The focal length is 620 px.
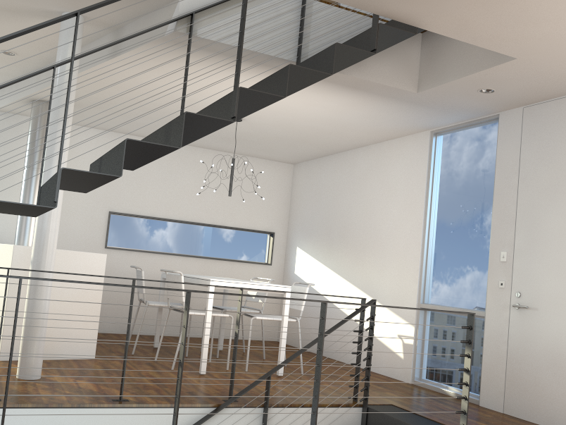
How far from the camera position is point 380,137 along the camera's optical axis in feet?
19.6

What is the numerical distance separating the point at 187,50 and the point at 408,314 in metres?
3.02

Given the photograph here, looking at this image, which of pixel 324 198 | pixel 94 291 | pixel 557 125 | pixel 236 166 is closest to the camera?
pixel 557 125

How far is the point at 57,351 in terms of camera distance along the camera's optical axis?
4.74 m

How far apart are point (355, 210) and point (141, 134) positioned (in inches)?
98.3

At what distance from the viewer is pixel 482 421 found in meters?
4.05

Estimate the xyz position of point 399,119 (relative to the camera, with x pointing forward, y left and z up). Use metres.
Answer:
(5.27, -0.97, 0.78)

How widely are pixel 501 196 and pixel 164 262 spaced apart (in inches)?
152

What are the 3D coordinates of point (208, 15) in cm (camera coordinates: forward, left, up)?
(384, 46, 120)

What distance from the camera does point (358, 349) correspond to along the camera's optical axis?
14.2 ft

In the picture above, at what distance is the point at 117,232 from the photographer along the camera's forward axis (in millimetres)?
6919

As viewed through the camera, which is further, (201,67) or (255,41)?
(201,67)

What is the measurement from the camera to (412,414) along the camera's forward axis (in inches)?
160

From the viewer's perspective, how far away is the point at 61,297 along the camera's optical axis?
4.77 metres

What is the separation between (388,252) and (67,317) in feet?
9.47

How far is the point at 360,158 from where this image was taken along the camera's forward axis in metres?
6.49

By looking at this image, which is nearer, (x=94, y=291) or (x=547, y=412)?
(x=547, y=412)

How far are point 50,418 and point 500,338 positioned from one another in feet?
10.0

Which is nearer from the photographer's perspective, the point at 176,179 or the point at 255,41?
the point at 255,41

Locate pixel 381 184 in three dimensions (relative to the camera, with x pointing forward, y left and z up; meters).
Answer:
(6.08, -0.95, 0.27)

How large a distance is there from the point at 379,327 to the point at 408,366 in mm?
549

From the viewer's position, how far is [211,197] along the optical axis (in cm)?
734

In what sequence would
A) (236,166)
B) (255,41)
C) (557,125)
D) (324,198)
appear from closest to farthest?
(255,41)
(557,125)
(324,198)
(236,166)
